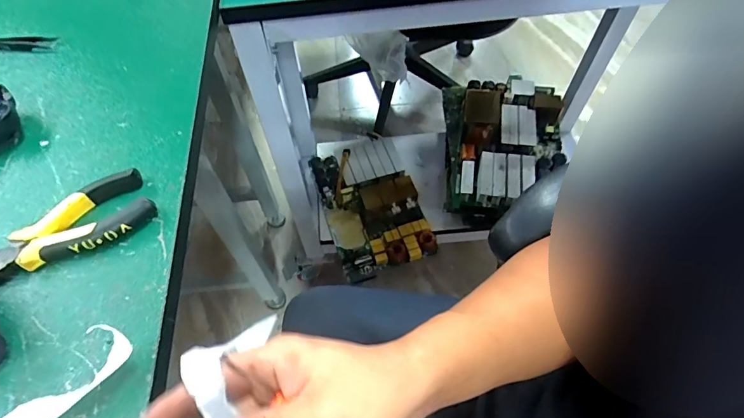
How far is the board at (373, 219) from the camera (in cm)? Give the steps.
Opposite edges: (359, 142), (403, 264)
Actual size ≈ 30.6 cm
Apparent size = √((403 - 359)² + (264 - 142)²) = 130 px
Focal length ≈ 420 px
Distance = focal length · actual size / apparent size = 420 · 30.6 / 130 = 98.9 cm
